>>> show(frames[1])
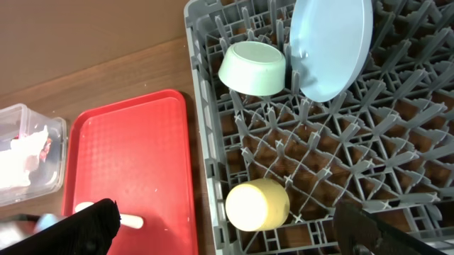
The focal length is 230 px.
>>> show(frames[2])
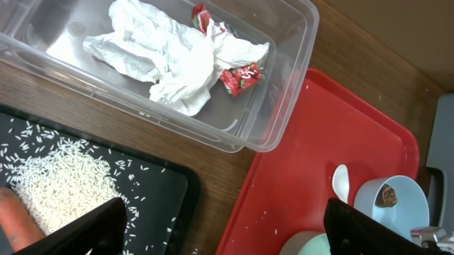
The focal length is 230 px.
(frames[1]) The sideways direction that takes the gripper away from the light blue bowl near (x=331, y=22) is left.
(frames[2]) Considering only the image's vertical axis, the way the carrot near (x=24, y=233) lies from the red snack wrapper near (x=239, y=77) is down.
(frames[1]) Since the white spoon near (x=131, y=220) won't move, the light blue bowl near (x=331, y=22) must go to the left in the image to meet it.
